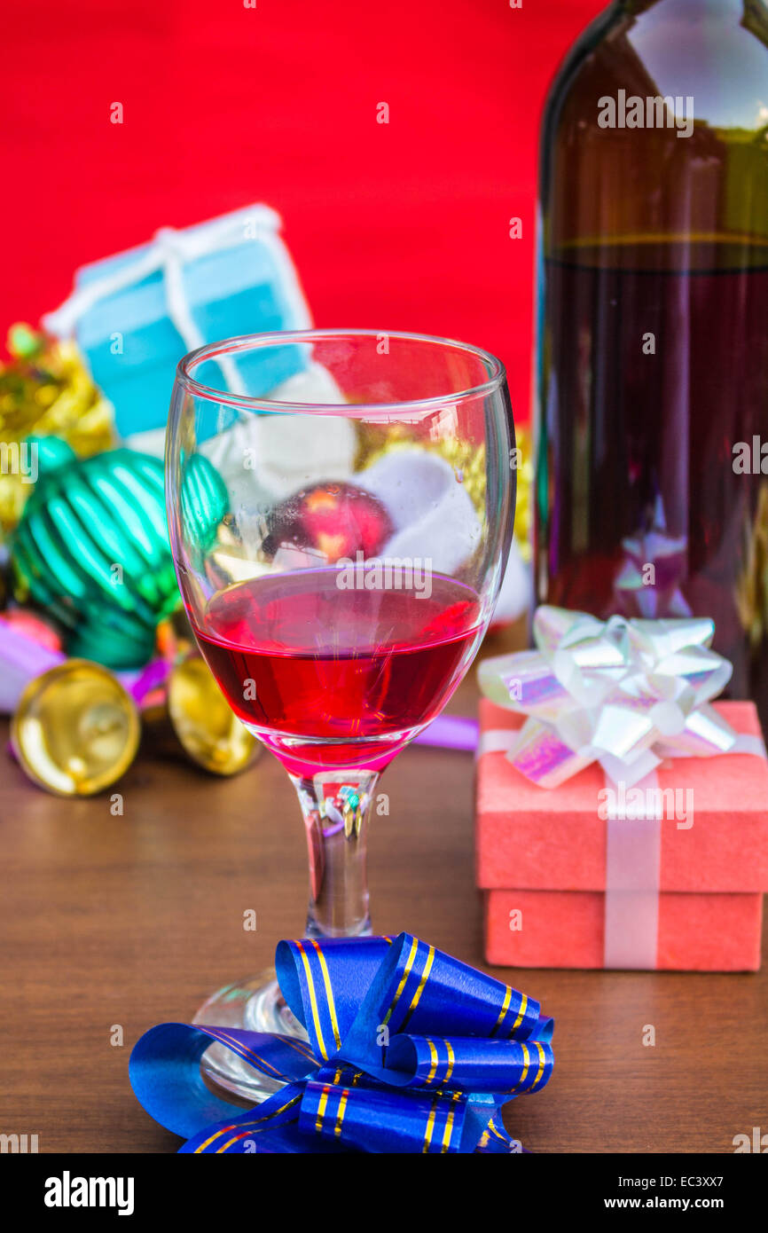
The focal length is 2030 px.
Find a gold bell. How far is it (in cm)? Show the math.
Position in the image: (75, 729)
Edges: (68, 796), (82, 660)
Size in pixels = √((82 - 68)² + (796 - 660)²) = 137 px
Physical size ≈ 3.5 cm
Depth = focal length · physical size / size in pixels = 2030 · 3.5 / 137 = 51.9 cm
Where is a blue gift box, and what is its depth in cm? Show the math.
Position in the image: (184, 310)
Edges: (85, 356), (293, 264)
Size in pixels = √((293 - 85)² + (356 - 264)²) = 227 px
Physical size ≈ 7.0 cm
Depth = focal length · physical size / size in pixels = 2030 · 7.0 / 227 = 62.6 cm
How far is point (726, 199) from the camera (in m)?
0.484
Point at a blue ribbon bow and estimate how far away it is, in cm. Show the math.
Position in the image: (359, 1056)
Edges: (133, 1085), (552, 1033)
Size in pixels = √((552 - 133)² + (1085 - 1033)²) = 422 px
Physical size ≈ 8.2 cm
Depth = focal length · physical size / size in pixels = 2030 · 8.2 / 422 = 39.4 cm
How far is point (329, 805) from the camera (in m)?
0.416
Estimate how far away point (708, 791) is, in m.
0.449
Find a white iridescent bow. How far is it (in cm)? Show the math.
Position in the image: (612, 697)
Edges: (490, 699), (725, 685)
Size in pixels = √((725 - 490)² + (699 - 685)²) = 235 px
Physical size ≈ 5.4 cm
Depth = focal length · physical size / size in pixels = 2030 · 5.4 / 235 = 46.6 cm
